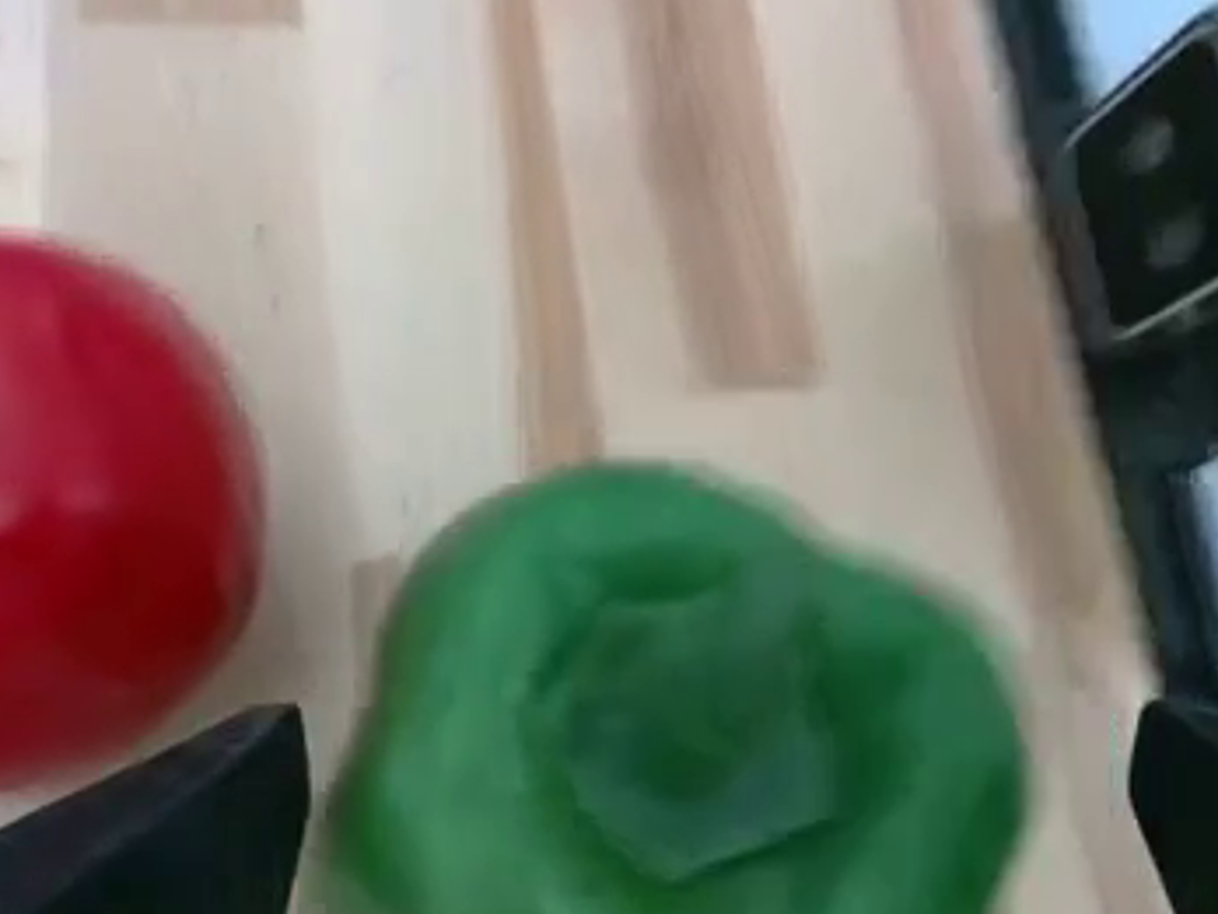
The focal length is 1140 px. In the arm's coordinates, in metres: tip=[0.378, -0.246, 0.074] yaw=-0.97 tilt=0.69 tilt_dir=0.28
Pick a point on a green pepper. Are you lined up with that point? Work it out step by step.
Green pepper: at (677, 796)
Going straight down, the gripper lands at: (676, 781)
Gap right in the image ~ 0.000 m
Gap up in the image ~ -0.001 m
Image right, in the arm's axes = (cos(yaw), sin(yaw)) = (cos(-0.97), sin(-0.97)) = (0.565, -0.825)
Image up, in the arm's axes = (-sin(yaw), cos(yaw)) = (0.825, 0.565)
Move = gap right * image right + gap up * image up = 0.000 * (0.565, -0.825) + (-0.001) * (0.825, 0.565) = (-0.001, -0.001) m
Target = tip + move = (0.378, -0.246) + (-0.001, -0.001) = (0.377, -0.247) m
Length of the move = sqrt((-0.001)**2 + (-0.001)**2) = 0.001 m
Lined up (within 0.02 m)? 0.001 < 0.02, so yes
